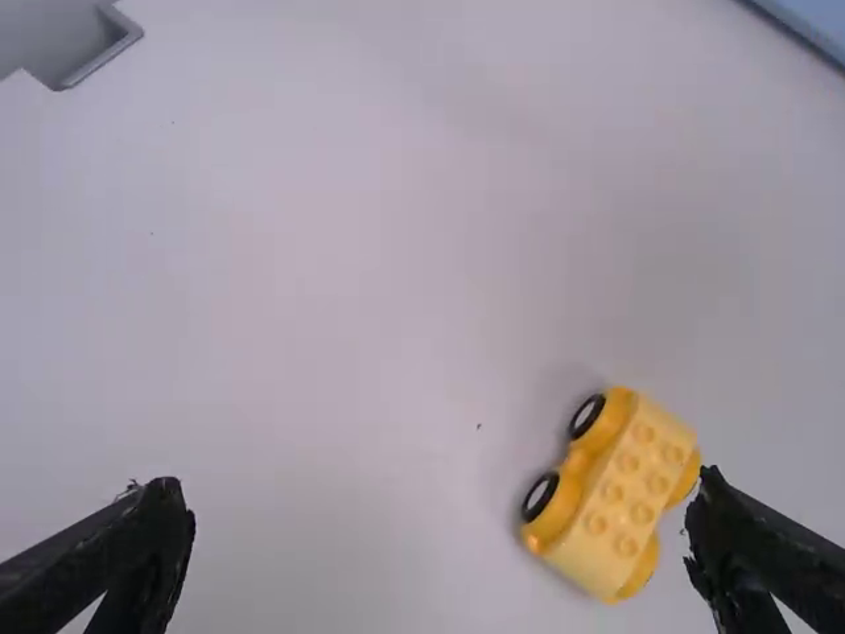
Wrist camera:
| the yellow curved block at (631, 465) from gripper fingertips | 7 in |
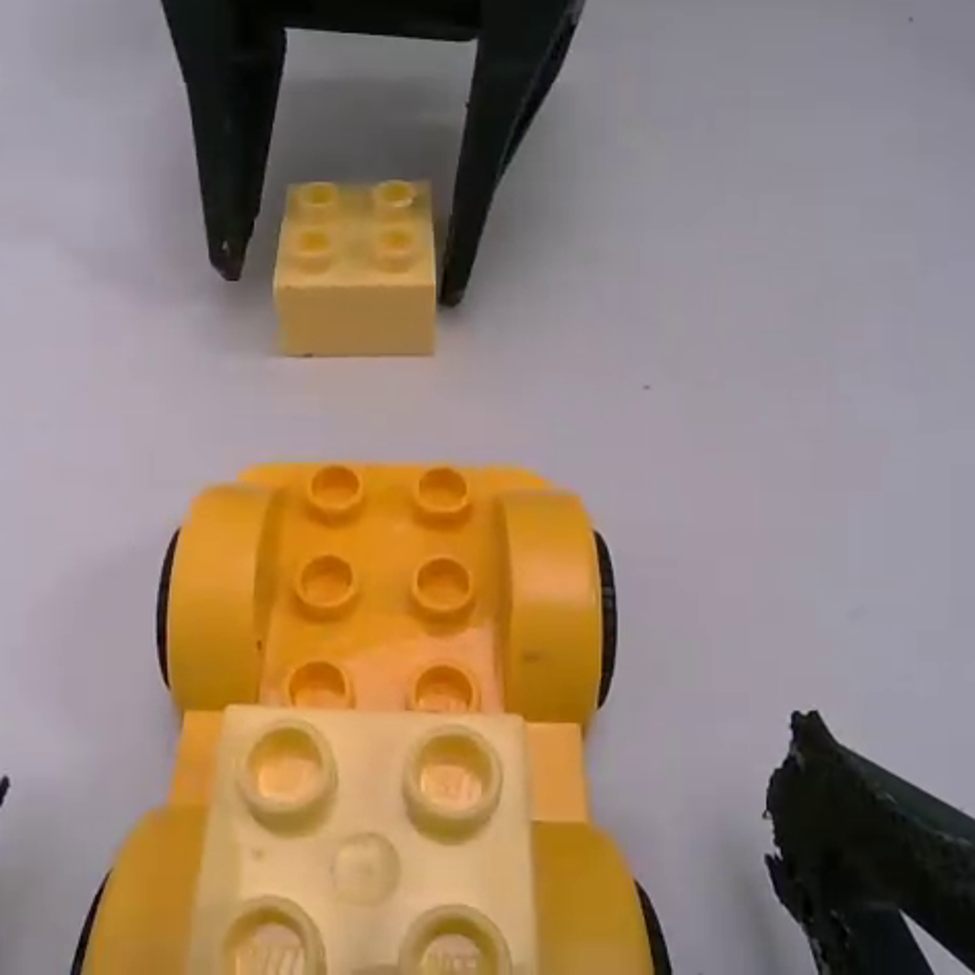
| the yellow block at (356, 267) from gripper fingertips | 4 in |
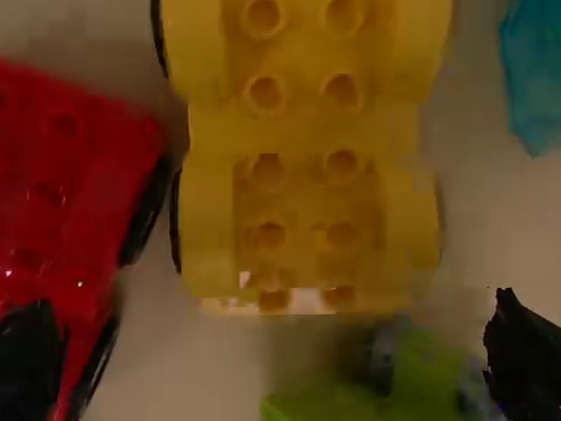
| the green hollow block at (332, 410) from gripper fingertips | 2 in |
